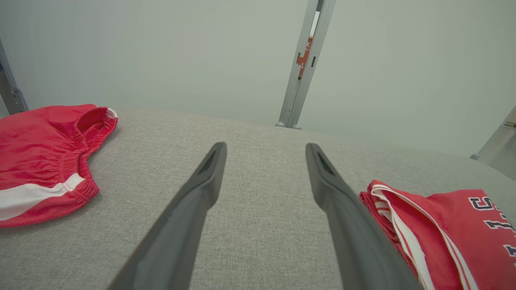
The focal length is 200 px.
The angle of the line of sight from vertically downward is 57°.
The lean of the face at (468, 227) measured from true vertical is 84°.
